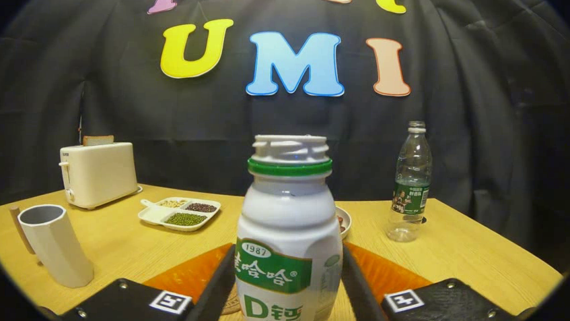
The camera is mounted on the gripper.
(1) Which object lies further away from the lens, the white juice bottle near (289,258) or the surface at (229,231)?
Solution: surface at (229,231)
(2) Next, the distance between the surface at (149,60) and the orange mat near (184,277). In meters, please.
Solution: 1.064
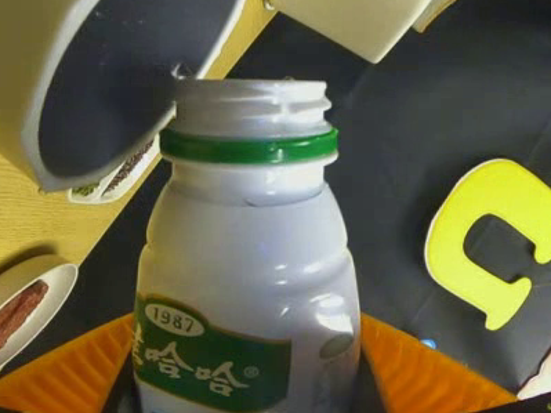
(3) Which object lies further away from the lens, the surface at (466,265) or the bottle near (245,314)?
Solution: surface at (466,265)
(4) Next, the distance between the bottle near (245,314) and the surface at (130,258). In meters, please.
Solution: 0.703
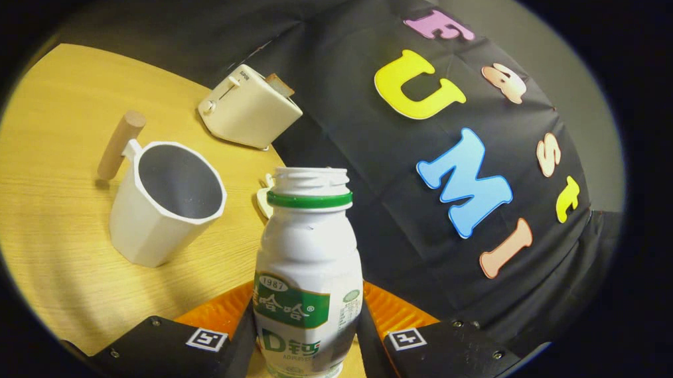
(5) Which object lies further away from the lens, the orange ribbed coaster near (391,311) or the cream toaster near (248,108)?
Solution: cream toaster
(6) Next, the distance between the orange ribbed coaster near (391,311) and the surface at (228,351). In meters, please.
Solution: 0.082
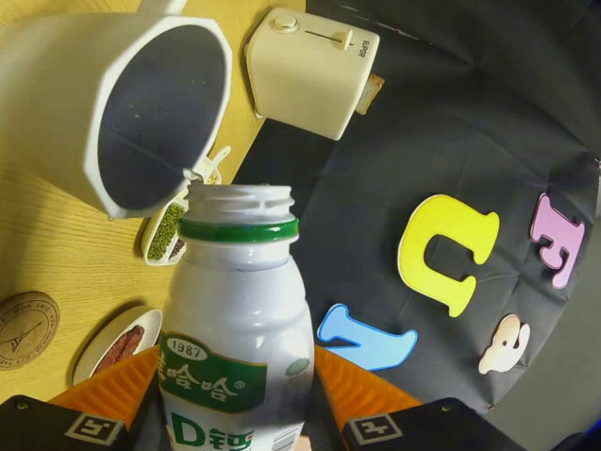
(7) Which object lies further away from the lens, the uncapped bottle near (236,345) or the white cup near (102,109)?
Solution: uncapped bottle
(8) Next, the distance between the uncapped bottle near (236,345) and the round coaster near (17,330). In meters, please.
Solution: 0.208
